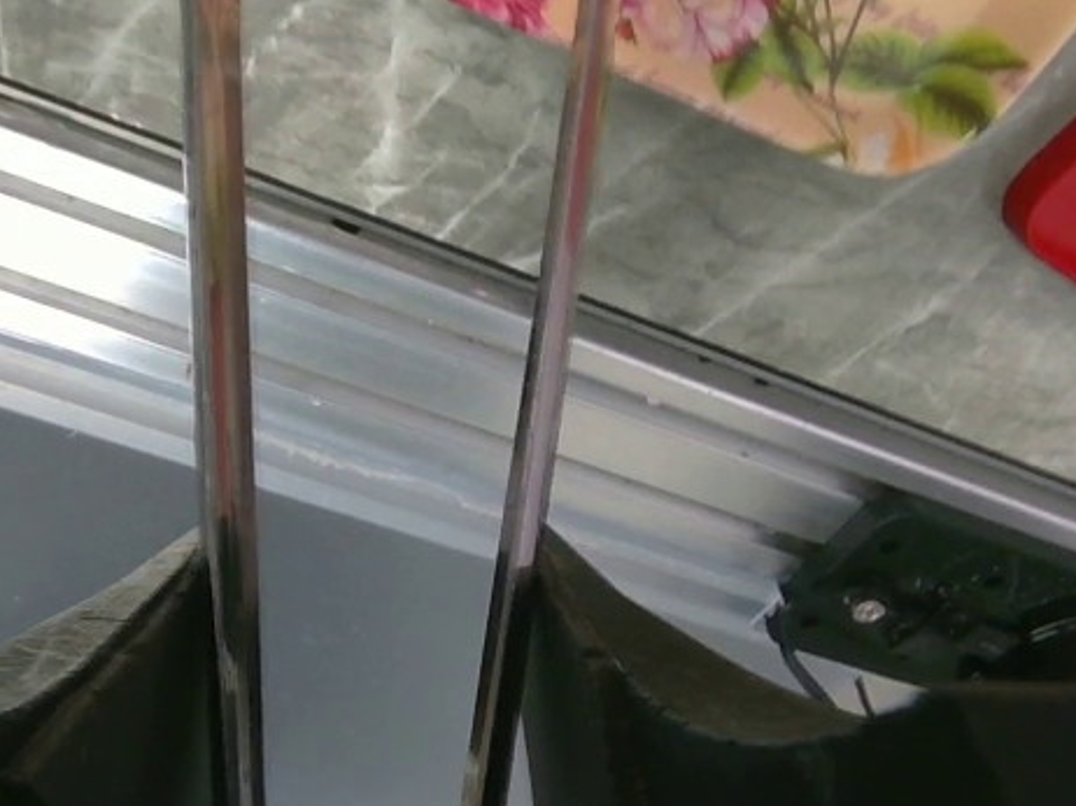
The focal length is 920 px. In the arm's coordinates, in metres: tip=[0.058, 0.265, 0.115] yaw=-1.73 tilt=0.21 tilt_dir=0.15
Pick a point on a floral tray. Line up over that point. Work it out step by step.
Floral tray: pixel (860, 15)
Going straight down, the gripper lands at: (418, 235)
Error right in the picture ≈ 0.093 m
Error up in the picture ≈ 0.054 m
Picture right, in the arm's axes = (cos(yaw), sin(yaw)) = (cos(-1.73), sin(-1.73)) = (-0.159, -0.987)
Picture up, in the arm's axes = (-sin(yaw), cos(yaw)) = (0.987, -0.159)
Move = error right × picture right + error up × picture up = 0.093 × (-0.159, -0.987) + 0.054 × (0.987, -0.159) = (0.039, -0.100) m
Target = tip + move = (0.058, 0.265) + (0.039, -0.100) = (0.097, 0.165) m
Length of the move = √(0.039² + (-0.100)²) = 0.107 m
Lined up before the move (within 0.02 m)? 0.107 ≥ 0.02, so no
